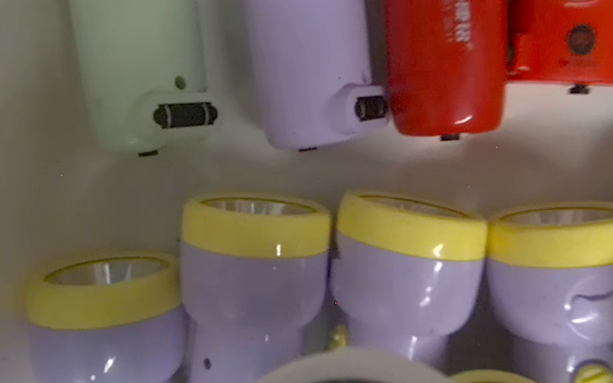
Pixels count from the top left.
dist point (332, 257) to point (478, 105)? Tell me briefly. -> In the real scene, point (332, 257) and point (478, 105) are separated by 6 cm, point to point.
Does point (226, 29) appear deeper in the image than point (478, 105)? (yes/no) -> yes
Estimate the camera's range to point (422, 38). Tell me briefly. -> The distance from the camera to point (422, 38) is 14 cm.
the depth at point (123, 57)? Tell me briefly. -> The estimated depth of point (123, 57) from the camera is 15 cm.
Could you work out the distance between point (123, 57) and point (418, 242)? Tell me briefly. -> The distance from point (123, 57) to point (418, 242) is 10 cm.
Estimate how far from the lens point (418, 242) is. Tell me briefly. -> Looking through the camera, point (418, 242) is about 14 cm away.
Looking at this photo, what's the depth of point (332, 257)? Tell me briefly. -> From the viewpoint of this photo, point (332, 257) is 16 cm away.
I'd like the distance from the camera to point (503, 237). Tell me briefly. -> From where the picture was taken, point (503, 237) is about 14 cm away.
